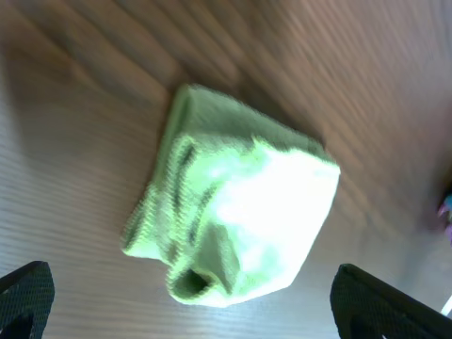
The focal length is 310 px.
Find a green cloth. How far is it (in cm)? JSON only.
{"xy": [227, 219], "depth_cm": 17.4}
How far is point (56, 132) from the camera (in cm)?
15.0
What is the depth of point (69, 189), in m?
0.164
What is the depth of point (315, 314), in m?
0.400
